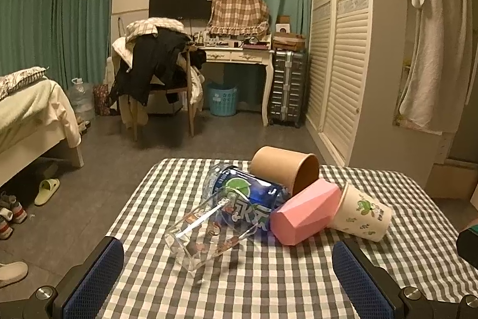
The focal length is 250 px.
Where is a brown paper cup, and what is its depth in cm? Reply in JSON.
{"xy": [284, 169], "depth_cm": 35.8}
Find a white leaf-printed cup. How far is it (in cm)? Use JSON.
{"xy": [361, 215], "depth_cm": 29.6}
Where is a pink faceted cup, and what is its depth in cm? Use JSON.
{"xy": [305, 213], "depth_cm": 30.0}
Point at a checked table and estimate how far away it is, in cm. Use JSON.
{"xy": [237, 297], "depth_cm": 24.4}
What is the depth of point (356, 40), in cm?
120.6
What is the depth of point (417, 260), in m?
0.267
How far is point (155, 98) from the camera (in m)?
2.286
